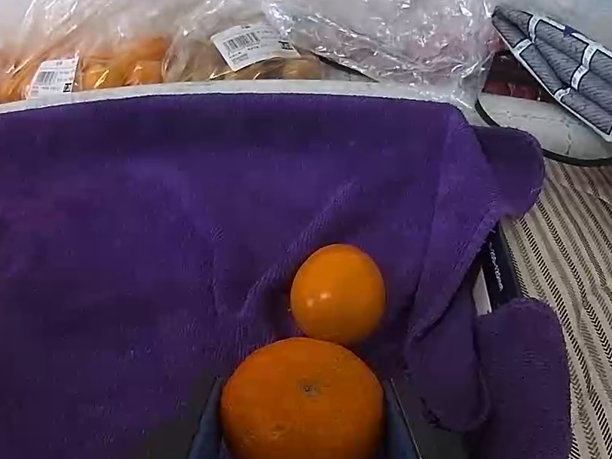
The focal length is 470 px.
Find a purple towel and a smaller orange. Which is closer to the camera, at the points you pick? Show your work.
Purple towel: at (142, 227), depth ≈ 20.6 cm
Smaller orange: at (338, 292), depth ≈ 14.6 cm
Depths: 14.6 < 20.6
Closer to the camera: smaller orange
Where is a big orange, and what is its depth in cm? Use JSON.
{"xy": [301, 413], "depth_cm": 9.9}
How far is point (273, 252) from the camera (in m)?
0.19
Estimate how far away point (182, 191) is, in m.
0.22
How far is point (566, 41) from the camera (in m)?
0.22
